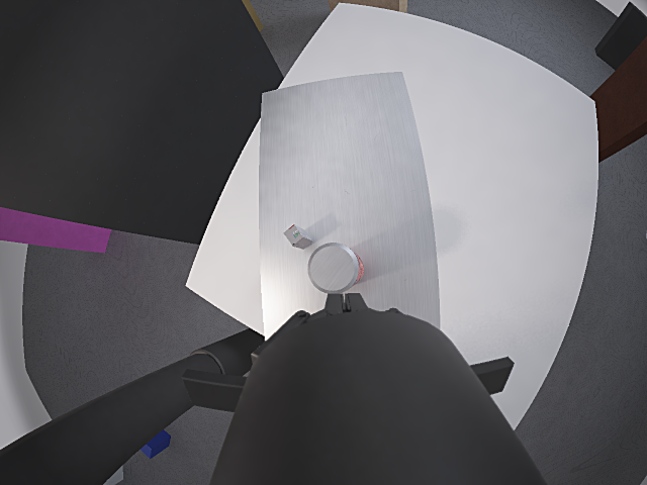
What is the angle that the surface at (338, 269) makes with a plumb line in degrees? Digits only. 90
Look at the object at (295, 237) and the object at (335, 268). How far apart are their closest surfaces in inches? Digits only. 1.6
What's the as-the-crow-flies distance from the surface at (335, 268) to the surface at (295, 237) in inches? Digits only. 4.4
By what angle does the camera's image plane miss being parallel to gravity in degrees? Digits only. 77
